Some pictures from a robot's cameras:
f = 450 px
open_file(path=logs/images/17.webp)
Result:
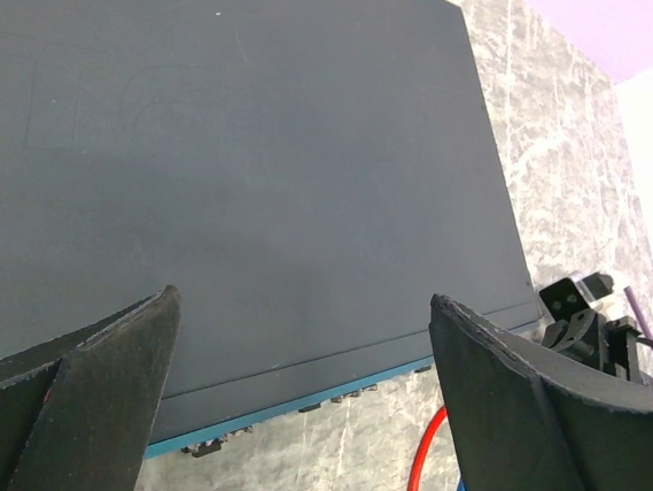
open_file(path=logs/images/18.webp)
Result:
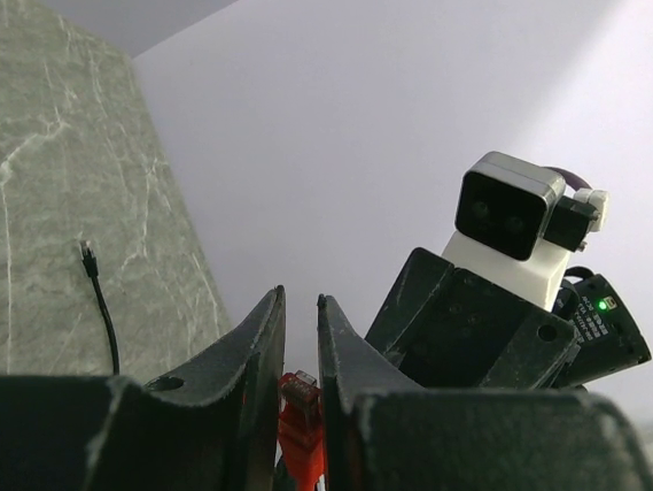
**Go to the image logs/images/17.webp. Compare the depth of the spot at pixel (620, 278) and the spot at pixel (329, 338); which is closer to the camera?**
spot at pixel (329, 338)

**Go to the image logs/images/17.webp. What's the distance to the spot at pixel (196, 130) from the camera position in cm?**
21.6

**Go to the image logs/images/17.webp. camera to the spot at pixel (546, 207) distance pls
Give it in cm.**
51.5

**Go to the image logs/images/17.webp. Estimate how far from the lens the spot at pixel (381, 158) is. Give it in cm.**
29.3

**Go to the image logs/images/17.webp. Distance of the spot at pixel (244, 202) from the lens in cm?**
22.3

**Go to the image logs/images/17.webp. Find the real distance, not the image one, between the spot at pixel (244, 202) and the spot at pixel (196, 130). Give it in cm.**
4.1

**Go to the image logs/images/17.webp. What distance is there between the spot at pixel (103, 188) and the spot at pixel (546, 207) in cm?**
47.8

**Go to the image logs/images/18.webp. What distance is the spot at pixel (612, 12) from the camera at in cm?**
70.9

